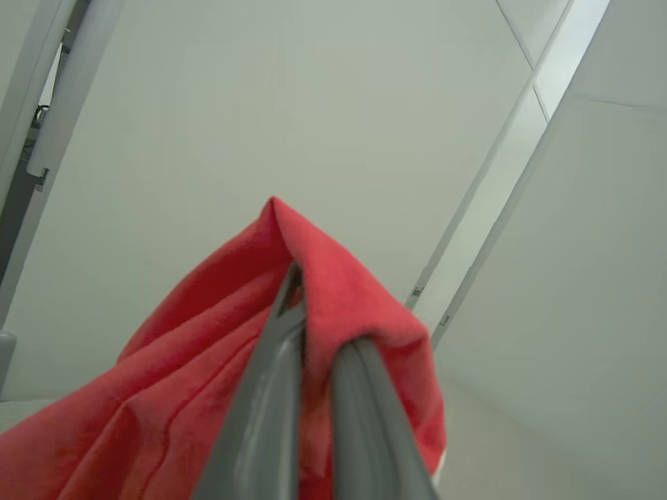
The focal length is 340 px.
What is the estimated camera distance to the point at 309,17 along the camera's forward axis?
561mm

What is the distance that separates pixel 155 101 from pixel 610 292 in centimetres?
101.6

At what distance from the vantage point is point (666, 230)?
0.750m

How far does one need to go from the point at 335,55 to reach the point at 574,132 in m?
0.716

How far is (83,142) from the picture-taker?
0.438 metres

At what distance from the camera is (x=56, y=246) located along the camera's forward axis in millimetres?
467

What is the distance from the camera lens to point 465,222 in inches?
44.48

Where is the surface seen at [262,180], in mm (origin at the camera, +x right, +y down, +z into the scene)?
(-135, -131, 640)

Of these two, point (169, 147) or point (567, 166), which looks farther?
point (567, 166)

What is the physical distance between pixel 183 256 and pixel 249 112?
11.01 inches

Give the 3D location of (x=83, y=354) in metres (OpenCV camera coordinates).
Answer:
(-0.432, 0.181, 0.557)

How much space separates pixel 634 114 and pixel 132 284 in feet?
3.885

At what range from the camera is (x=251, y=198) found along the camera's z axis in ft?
2.099

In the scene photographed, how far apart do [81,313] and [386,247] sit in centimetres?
73.4

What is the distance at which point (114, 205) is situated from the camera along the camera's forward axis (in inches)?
19.47

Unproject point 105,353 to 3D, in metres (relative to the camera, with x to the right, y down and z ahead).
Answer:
(-0.408, 0.186, 0.584)

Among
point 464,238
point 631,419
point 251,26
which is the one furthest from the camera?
point 464,238

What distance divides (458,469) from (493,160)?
919mm

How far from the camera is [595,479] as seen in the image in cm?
71.5

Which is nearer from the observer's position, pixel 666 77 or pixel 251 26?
pixel 251 26

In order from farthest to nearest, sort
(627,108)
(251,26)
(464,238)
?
(464,238), (627,108), (251,26)

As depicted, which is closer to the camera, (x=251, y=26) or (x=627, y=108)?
(x=251, y=26)

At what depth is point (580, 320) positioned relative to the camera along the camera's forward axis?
84.0 centimetres
